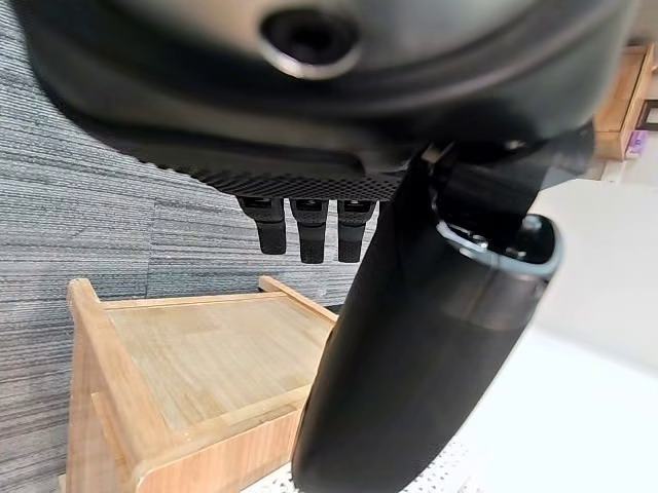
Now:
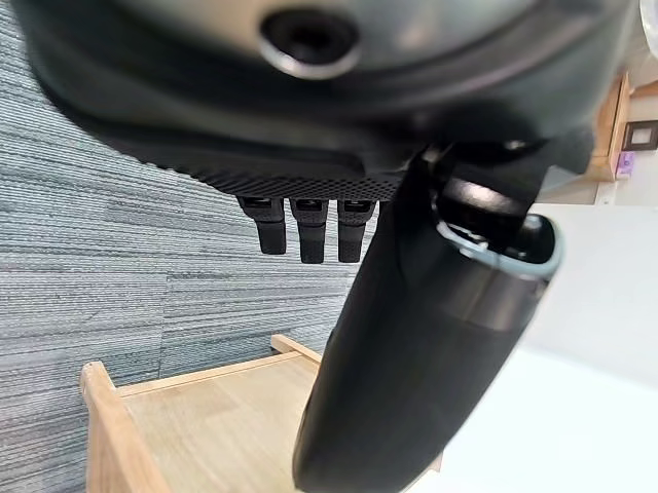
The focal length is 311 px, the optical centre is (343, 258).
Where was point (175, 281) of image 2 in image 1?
[163, 209]
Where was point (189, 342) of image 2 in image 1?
[176, 271]
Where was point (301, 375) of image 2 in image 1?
[285, 312]
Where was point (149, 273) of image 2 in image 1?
[136, 197]
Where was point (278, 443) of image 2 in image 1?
[253, 360]
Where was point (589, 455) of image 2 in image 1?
[547, 408]
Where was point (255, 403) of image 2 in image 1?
[235, 326]
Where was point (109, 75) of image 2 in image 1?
on the gripper
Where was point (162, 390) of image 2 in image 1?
[147, 308]
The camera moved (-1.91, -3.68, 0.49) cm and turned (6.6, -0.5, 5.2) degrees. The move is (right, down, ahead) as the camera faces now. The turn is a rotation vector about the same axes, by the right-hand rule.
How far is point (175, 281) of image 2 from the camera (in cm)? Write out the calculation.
Match in image 1: (163, 209)
Lens distortion: small
With the camera's turn undone = (163, 209) rotated by (-6.6, 0.5, -5.2) degrees = (166, 261)
Disparity in y = 261 − 281 = -20 px
Pixels from centre = 261 − 258 = 3 px
Depth = (focal length × move down − pixels from centre × move ahead) / disparity = (311 × (-3.68) − 3 × 0.49) / (-20) = (-1144.48 − 1.47) / (-20) = -1145.95 / (-20) = 57.3 cm
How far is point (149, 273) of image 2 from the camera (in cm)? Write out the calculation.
Match in image 1: (136, 197)
Lens distortion: small
With the camera's turn undone = (136, 197) rotated by (-6.6, 0.5, -5.2) degrees = (139, 252)
Disparity in y = 252 − 273 = -21 px
Pixels from centre = 252 − 258 = -6 px
Depth = (focal length × move down − pixels from centre × move ahead) / disparity = (311 × (-3.68) − (-6) × 0.49) / (-21) = (-1144.48 − (-2.94)) / (-21) = -1141.54 / (-21) = 54.4 cm
